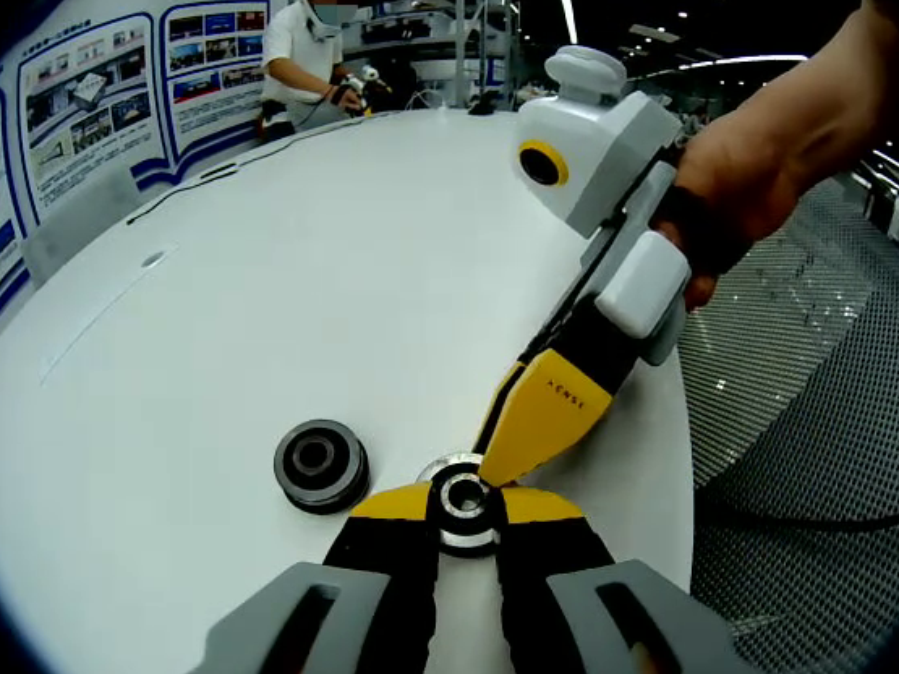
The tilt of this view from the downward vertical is 47°.
